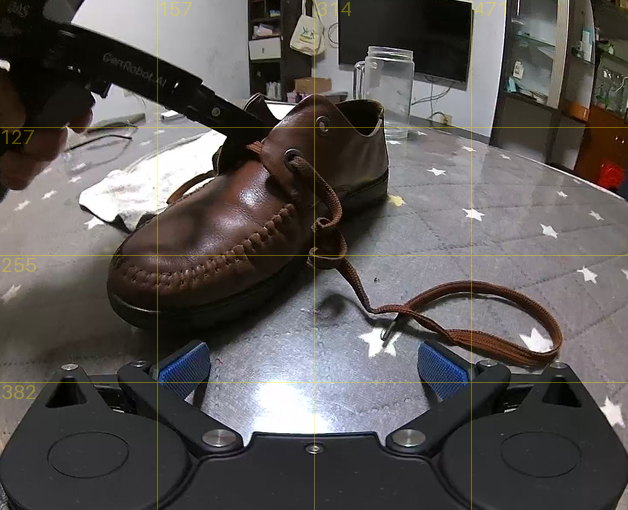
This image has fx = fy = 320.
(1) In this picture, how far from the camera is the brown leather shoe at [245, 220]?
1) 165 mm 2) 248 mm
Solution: 1
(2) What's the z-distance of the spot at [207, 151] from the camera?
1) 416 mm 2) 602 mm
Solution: 1
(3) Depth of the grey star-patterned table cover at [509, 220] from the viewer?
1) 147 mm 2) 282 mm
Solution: 2
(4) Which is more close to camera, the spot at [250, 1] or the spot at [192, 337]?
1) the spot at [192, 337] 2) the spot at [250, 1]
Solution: 1
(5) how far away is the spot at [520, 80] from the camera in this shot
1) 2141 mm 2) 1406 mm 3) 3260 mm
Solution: 2
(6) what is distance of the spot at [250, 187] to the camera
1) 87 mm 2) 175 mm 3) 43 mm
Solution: 2
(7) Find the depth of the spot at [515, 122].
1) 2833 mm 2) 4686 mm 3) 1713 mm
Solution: 3
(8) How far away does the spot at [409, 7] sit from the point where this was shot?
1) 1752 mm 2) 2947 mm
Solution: 1
